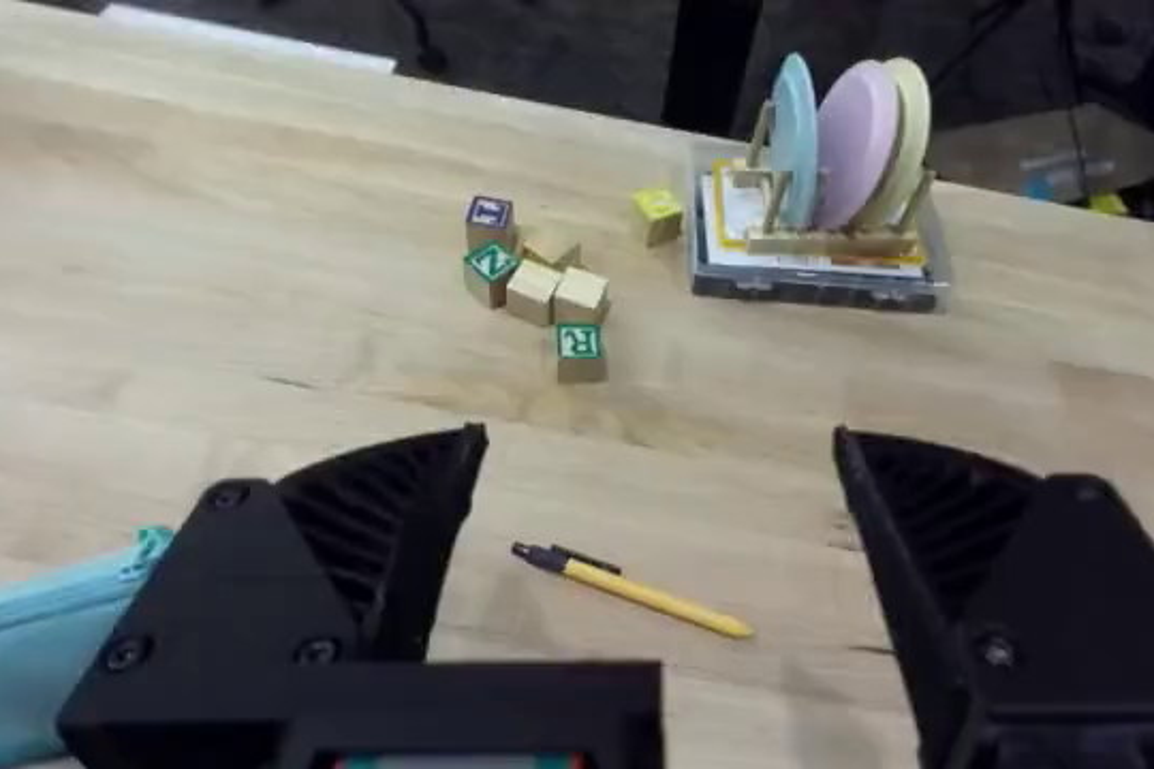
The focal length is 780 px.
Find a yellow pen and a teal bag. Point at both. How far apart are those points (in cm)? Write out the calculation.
Yellow pen: at (554, 558), depth ≈ 45.6 cm
Teal bag: at (37, 626), depth ≈ 33.2 cm
Gap across the image ≈ 20.4 cm
Depth gap = 45.6 − 33.2 = 12.4 cm
Total distance = √(gap across the image² + depth gap²) = √(20.4² + 12.4²) = 23.9 cm
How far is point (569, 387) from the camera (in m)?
0.529
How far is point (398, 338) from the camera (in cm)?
53.2
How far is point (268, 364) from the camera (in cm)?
50.9
